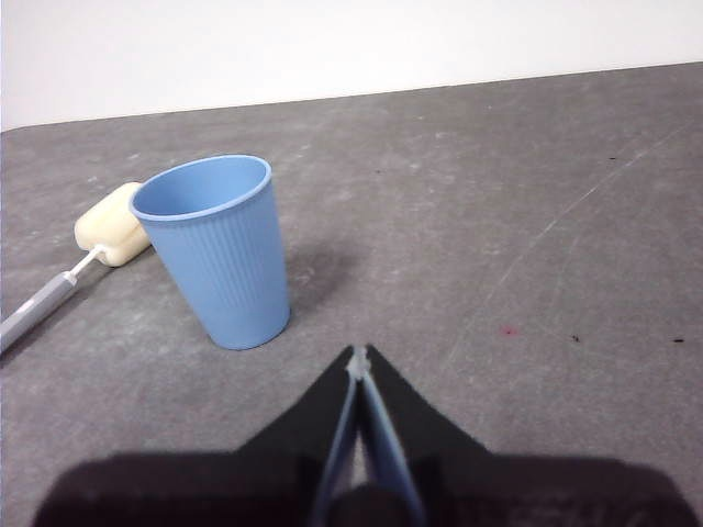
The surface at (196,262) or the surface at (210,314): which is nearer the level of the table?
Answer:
surface at (210,314)
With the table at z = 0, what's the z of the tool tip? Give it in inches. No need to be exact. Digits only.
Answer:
5
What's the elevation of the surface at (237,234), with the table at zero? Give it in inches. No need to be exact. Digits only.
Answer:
4
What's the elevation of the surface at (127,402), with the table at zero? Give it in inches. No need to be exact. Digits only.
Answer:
0
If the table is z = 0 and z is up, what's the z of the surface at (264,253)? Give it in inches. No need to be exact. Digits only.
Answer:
3
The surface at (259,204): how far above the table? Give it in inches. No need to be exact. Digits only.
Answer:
4
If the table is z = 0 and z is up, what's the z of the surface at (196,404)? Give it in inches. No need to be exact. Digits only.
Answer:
0
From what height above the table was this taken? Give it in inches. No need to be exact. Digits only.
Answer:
8
